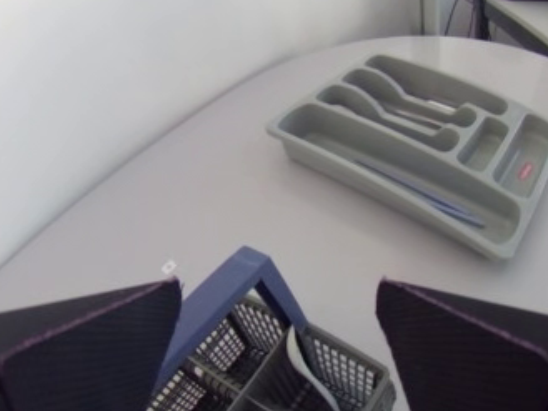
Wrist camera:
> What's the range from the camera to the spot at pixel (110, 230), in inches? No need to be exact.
21 inches
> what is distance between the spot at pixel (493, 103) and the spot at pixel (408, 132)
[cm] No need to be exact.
15 centimeters
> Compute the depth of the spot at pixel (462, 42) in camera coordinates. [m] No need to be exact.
0.73 meters
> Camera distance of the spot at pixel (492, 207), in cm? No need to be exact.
40 centimeters
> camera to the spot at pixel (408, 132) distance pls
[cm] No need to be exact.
52 centimeters
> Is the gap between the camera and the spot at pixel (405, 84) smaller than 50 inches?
yep
